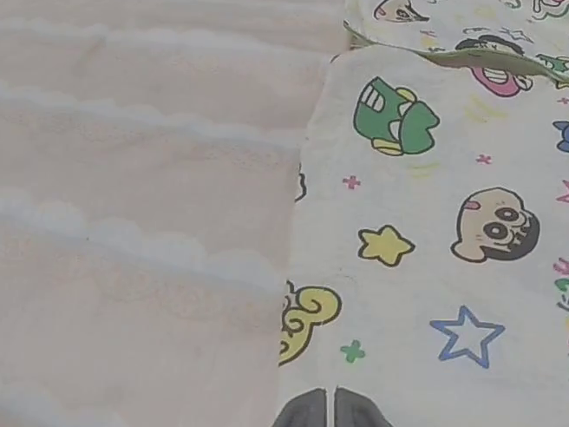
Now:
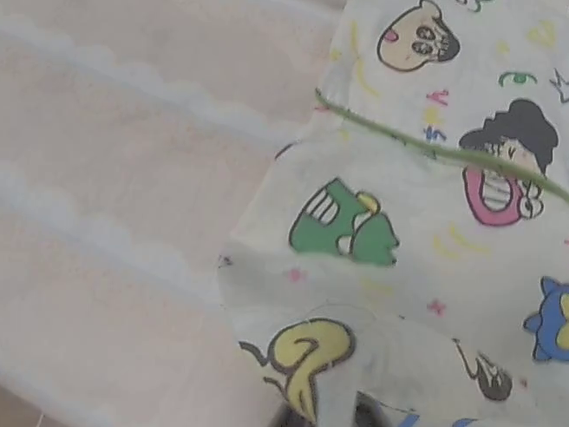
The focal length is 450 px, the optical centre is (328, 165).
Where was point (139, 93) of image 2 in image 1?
[141, 125]
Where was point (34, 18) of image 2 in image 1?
[37, 86]
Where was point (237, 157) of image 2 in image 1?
[240, 158]
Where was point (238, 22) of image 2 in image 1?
[223, 70]
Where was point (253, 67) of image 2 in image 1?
[243, 96]
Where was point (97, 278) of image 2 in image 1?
[107, 274]
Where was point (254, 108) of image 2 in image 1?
[249, 123]
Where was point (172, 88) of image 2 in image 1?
[171, 118]
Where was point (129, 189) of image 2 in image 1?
[138, 194]
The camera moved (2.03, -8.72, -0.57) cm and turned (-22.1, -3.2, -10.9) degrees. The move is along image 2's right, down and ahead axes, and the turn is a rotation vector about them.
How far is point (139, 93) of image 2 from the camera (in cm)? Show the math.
Match in image 1: (141, 125)
Lens distortion: too large to triangulate
Depth by eye ~ 21.0 cm
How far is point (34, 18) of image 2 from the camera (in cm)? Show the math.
Match in image 1: (37, 86)
Lens distortion: too large to triangulate
Depth by eye ~ 21.8 cm
